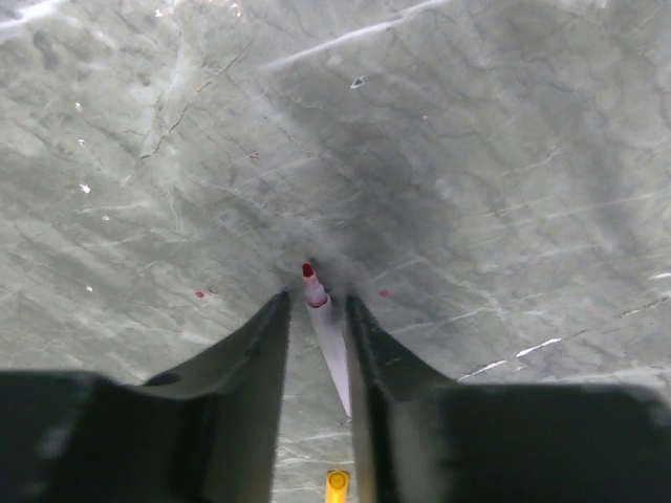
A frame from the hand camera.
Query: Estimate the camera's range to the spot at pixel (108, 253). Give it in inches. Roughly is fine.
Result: I'd say 6 inches.
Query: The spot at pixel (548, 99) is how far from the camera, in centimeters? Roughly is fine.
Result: About 11 centimeters from the camera.
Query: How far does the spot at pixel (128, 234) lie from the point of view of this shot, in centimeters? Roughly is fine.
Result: It's 14 centimeters away.
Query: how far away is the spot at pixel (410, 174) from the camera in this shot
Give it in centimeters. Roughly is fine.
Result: Somewhere near 12 centimeters.
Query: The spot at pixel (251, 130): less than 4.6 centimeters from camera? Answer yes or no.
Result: No.
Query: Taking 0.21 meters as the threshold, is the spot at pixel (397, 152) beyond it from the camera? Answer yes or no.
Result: No.
